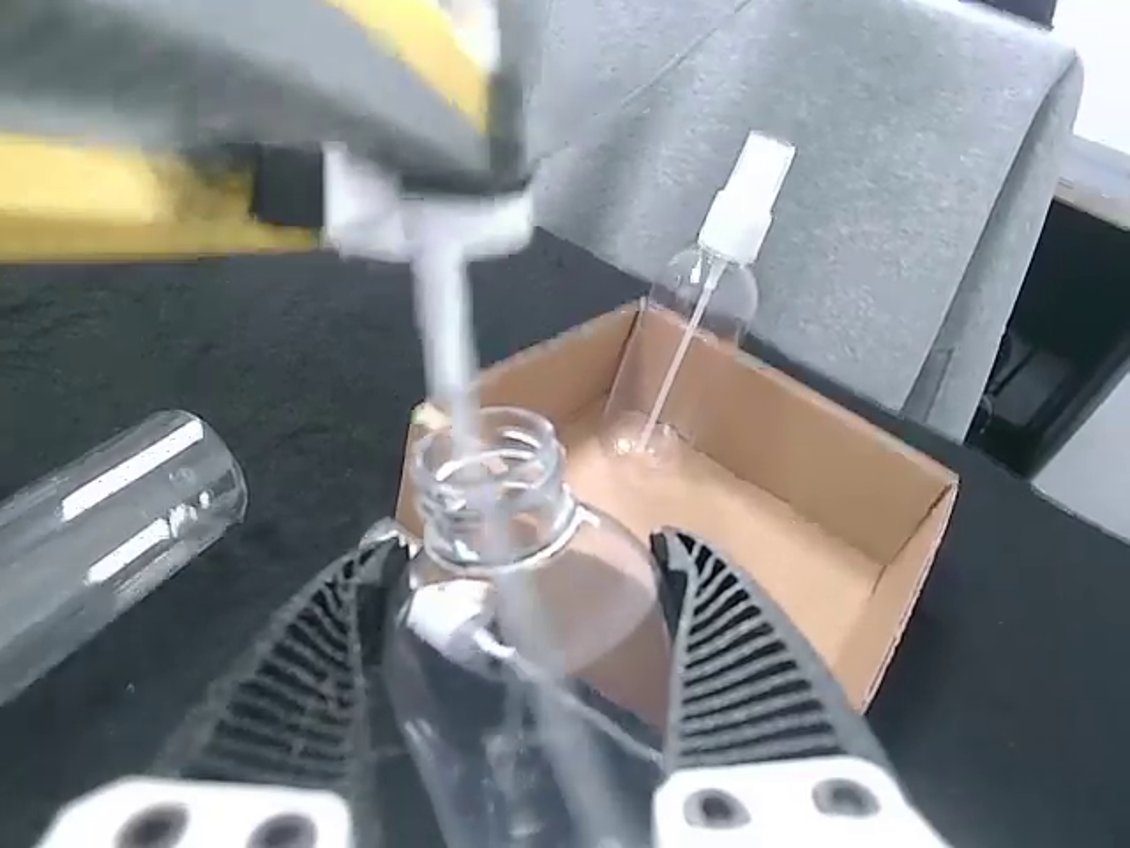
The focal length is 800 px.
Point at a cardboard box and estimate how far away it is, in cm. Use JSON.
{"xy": [809, 495], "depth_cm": 34.2}
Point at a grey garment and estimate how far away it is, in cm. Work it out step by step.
Location: (924, 110)
Endpoints: (544, 65), (1033, 245)
Size in pixels = √((1033 − 544)² + (245 − 65)²) = 521 px
Physical size ≈ 36.5 cm
Depth = focal length × physical size ÷ size in pixels = 800 × 36.5 ÷ 521 = 56.0 cm
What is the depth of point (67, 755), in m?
0.198
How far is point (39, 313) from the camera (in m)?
0.321
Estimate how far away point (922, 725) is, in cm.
27.6
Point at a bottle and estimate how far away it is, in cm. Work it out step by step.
Location: (527, 645)
Endpoints: (391, 628), (664, 628)
Size in pixels = 664 − 391 = 273 px
Physical size ≈ 4.0 cm
Depth = focal length × physical size ÷ size in pixels = 800 × 4.0 ÷ 273 = 11.7 cm
